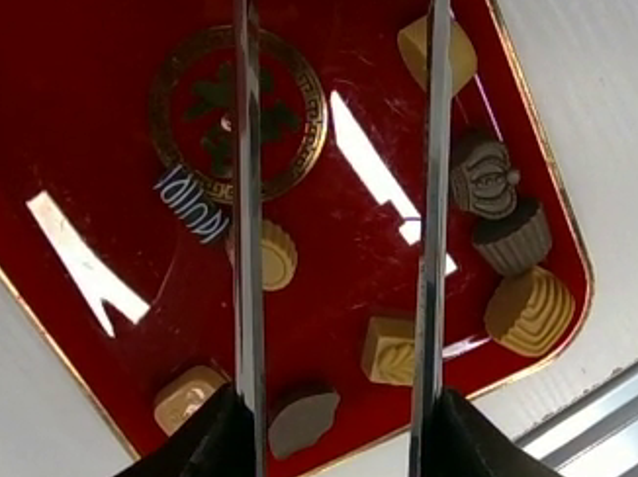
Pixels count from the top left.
Query: How far off is point (x=267, y=231) from whoever took this picture in m? No need to be exact.
Result: 0.25
Query: What's the distance to point (x=398, y=169) from the camera position in m? No need to be exact.
Result: 0.26
Query: How far is point (x=198, y=300) from me, looking through this camera in m? No need to be exact.
Result: 0.27
Query: What distance is there between point (x=198, y=300) and point (x=613, y=348) in m? No need to be exact.
Result: 0.16
Query: What depth does the camera see point (x=394, y=327) at in m? No need to be exact.
Result: 0.27
